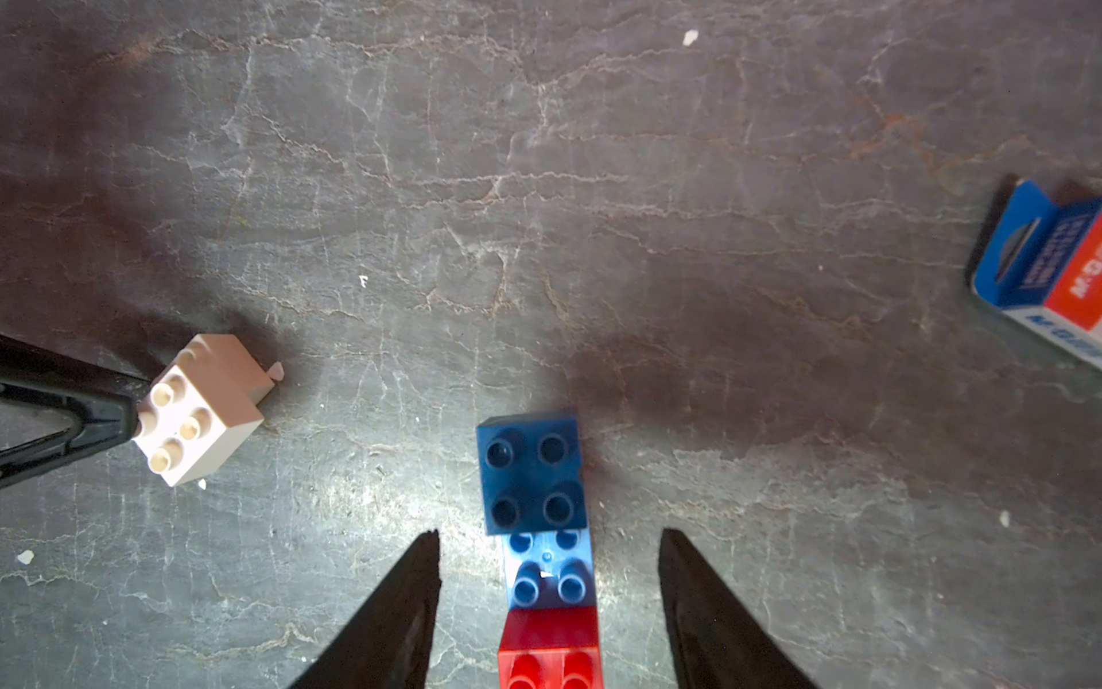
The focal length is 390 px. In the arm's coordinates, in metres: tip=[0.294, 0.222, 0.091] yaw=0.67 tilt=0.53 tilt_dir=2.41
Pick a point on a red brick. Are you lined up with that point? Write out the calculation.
Red brick: pixel (547, 651)
Spot straight below the gripper: (553, 525)
Offset right in the picture ≈ -0.001 m
Offset up in the picture ≈ -0.037 m
Picture right, in the arm's axes = (cos(yaw), sin(yaw)) = (cos(0.67), sin(0.67)) = (0.784, 0.621)
Picture up, in the arm's axes = (-sin(yaw), cos(yaw)) = (-0.621, 0.784)
Move = offset right * picture right + offset up * picture up = -0.001 * (0.784, 0.621) + (-0.037) * (-0.621, 0.784) = (0.022, -0.030) m
Target = tip + move = (0.294, 0.222) + (0.022, -0.030) = (0.316, 0.192) m
Length of the move = sqrt(0.022^2 + (-0.030)^2) = 0.037 m
Lined up (within 0.02 m)? 0.037 >= 0.02, so no
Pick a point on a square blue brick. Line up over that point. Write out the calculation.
Square blue brick: pixel (530, 472)
Spot straight below the gripper: (553, 525)
Offset right in the picture ≈ -0.007 m
Offset up in the picture ≈ 0.013 m
Picture right, in the arm's axes = (cos(yaw), sin(yaw)) = (cos(0.67), sin(0.67)) = (0.784, 0.621)
Picture up, in the arm's axes = (-sin(yaw), cos(yaw)) = (-0.621, 0.784)
Move = offset right * picture right + offset up * picture up = -0.007 * (0.784, 0.621) + 0.013 * (-0.621, 0.784) = (-0.014, 0.006) m
Target = tip + move = (0.294, 0.222) + (-0.014, 0.006) = (0.280, 0.228) m
Length of the move = sqrt((-0.014)^2 + 0.006^2) = 0.015 m
Lined up before moving (within 0.02 m)? 0.015 < 0.02, so yes
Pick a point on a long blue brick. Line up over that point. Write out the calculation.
Long blue brick: pixel (547, 575)
Spot straight below the gripper: (553, 525)
Offset right in the picture ≈ -0.003 m
Offset up in the picture ≈ -0.025 m
Picture right, in the arm's axes = (cos(yaw), sin(yaw)) = (cos(0.67), sin(0.67)) = (0.784, 0.621)
Picture up, in the arm's axes = (-sin(yaw), cos(yaw)) = (-0.621, 0.784)
Move = offset right * picture right + offset up * picture up = -0.003 * (0.784, 0.621) + (-0.025) * (-0.621, 0.784) = (0.013, -0.021) m
Target = tip + move = (0.294, 0.222) + (0.013, -0.021) = (0.307, 0.201) m
Length of the move = sqrt(0.013^2 + (-0.021)^2) = 0.025 m
Lined up before moving (within 0.02 m)? 0.025 >= 0.02, so no
